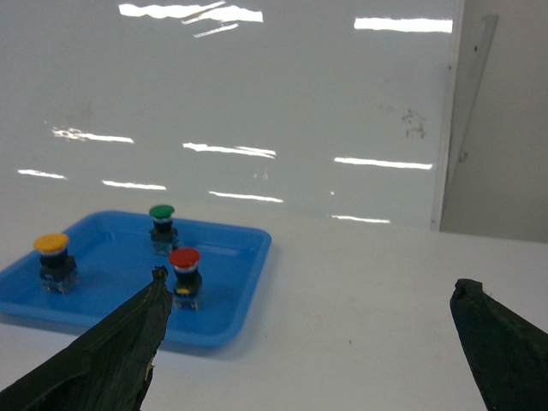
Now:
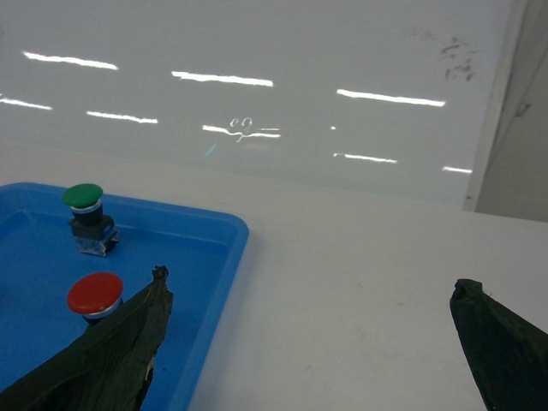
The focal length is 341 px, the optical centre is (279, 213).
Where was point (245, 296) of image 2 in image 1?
[270, 279]
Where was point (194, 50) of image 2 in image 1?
[227, 123]
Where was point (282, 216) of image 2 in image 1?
[293, 234]
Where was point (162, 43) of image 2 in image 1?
[204, 119]
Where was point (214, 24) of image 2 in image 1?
[241, 106]
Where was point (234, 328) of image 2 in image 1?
[264, 296]
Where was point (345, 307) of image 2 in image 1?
[341, 286]
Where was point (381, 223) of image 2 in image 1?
[367, 238]
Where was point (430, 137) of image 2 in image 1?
[399, 178]
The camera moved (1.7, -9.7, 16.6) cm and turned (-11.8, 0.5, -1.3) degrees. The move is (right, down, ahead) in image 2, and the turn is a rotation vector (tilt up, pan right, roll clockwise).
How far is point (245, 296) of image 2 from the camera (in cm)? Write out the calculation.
Match in image 1: (270, 279)
Lens distortion: small
With the camera's turn undone = (270, 279) rotated by (11.8, -0.5, 1.3) degrees = (267, 208)
Shift in y = 208 − 296 = -88 px
Pixels from centre = 208 − 213 = -5 px
Depth = (focal length × move down − pixels from centre × move ahead) / shift = (341 × (-9.7) − (-5) × 16.6) / (-88) = (-3307.7 − (-83)) / (-88) = -3224.7 / (-88) = 36.6 cm
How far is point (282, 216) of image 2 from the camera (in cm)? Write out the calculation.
Match in image 1: (293, 234)
Lens distortion: small
With the camera's turn undone = (293, 234) rotated by (11.8, -0.5, 1.3) degrees = (290, 164)
Shift in y = 164 − 216 = -52 px
Pixels from centre = 164 − 213 = -49 px
Depth = (focal length × move down − pixels from centre × move ahead) / shift = (341 × (-9.7) − (-49) × 16.6) / (-52) = (-3307.7 − (-813.4)) / (-52) = -2494.3 / (-52) = 48.0 cm
